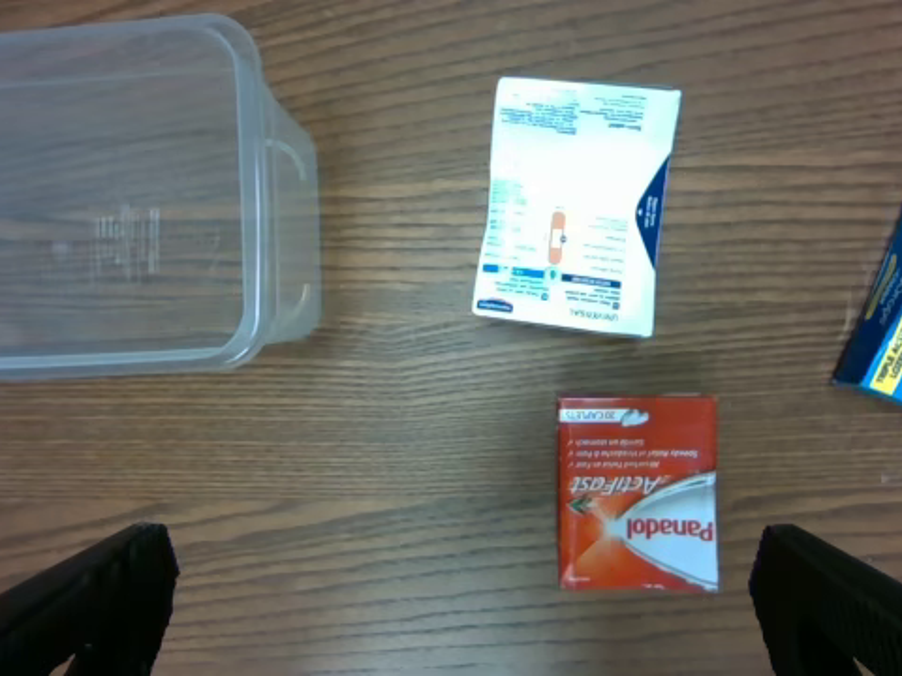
Prompt: To centre the red box at 637,440 in the next shot, should the wrist yaw right or left?
Response: right

Prompt: With x growing to the right, is centre_x minus the container at 87,156's x greater than zero?
Response: yes

Prompt: Hooking the red box at 637,440 and towing it leftward across the picture would take it which way, away from the centre or toward the centre?
Response: toward the centre

